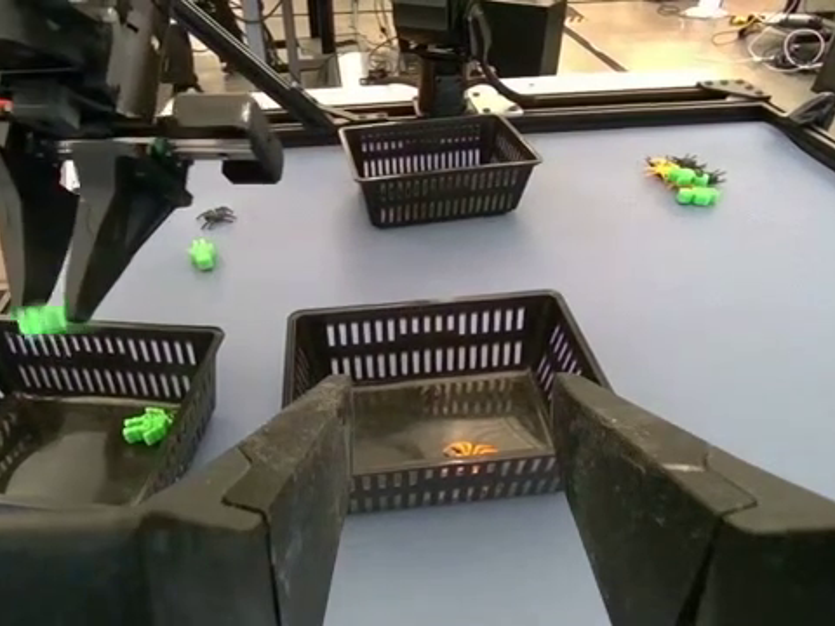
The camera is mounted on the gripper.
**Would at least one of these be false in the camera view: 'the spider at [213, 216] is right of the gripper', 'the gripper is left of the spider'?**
Yes.

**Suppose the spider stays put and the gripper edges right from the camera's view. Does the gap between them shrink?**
No.

